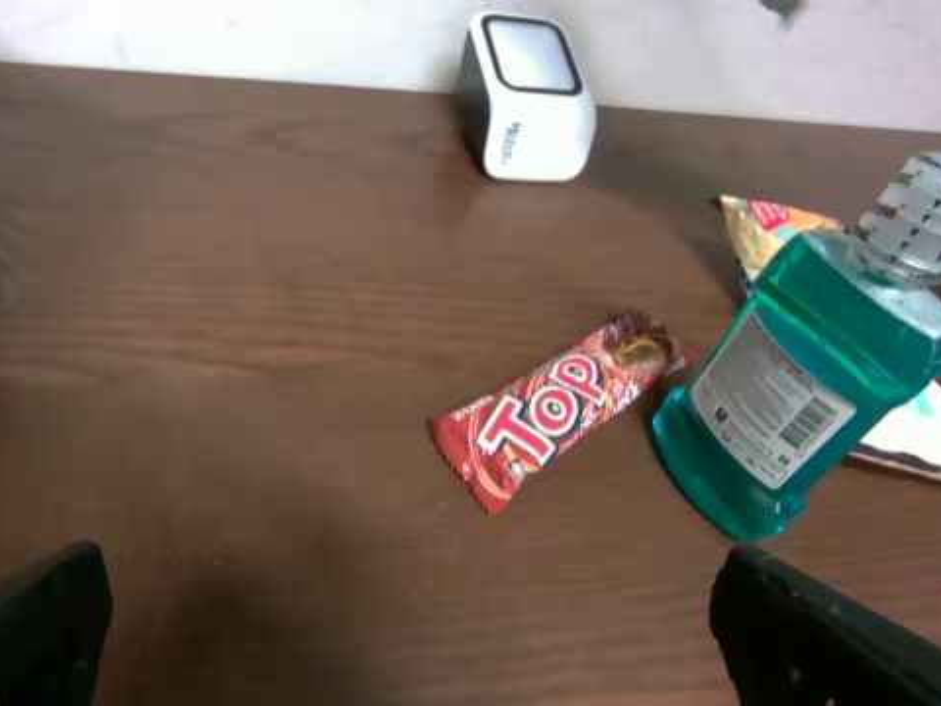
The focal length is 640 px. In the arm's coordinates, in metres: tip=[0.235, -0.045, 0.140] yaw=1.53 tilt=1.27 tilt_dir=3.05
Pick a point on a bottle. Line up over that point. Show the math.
Bottle: at (843, 336)
Spot straight below the gripper: below the picture
Error right in the picture ≈ 0.172 m
Error up in the picture ≈ 0.128 m
Picture right, in the arm's axes = (cos(yaw), sin(yaw)) = (cos(1.53), sin(1.53)) = (0.041, 0.999)
Picture up, in the arm's axes = (-sin(yaw), cos(yaw)) = (-0.999, 0.041)
Move = error right × picture right + error up × picture up = 0.172 × (0.041, 0.999) + 0.128 × (-0.999, 0.041) = (-0.121, 0.177) m
New position = tip + move = (0.235, -0.045) + (-0.121, 0.177) = (0.114, 0.132) m
Length of the move = √((-0.121)² + 0.177²) = 0.214 m
Already lined up (within 0.02 m)? 0.214 ≥ 0.02, so no
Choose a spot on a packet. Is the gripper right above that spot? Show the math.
Packet: at (504, 434)
Spot straight below the gripper: below the picture
Error right in the picture ≈ 0.070 m
Error up in the picture ≈ 0.143 m
Picture right, in the arm's axes = (cos(yaw), sin(yaw)) = (cos(1.53), sin(1.53)) = (0.041, 0.999)
Picture up, in the arm's axes = (-sin(yaw), cos(yaw)) = (-0.999, 0.041)
Move = error right × picture right + error up × picture up = 0.070 × (0.041, 0.999) + 0.143 × (-0.999, 0.041) = (-0.140, 0.076) m
New position = tip + move = (0.235, -0.045) + (-0.140, 0.076) = (0.095, 0.031) m
Length of the move = √((-0.140)² + 0.076²) = 0.159 m
Lined up (within 0.02 m)? 0.159 ≥ 0.02, so no
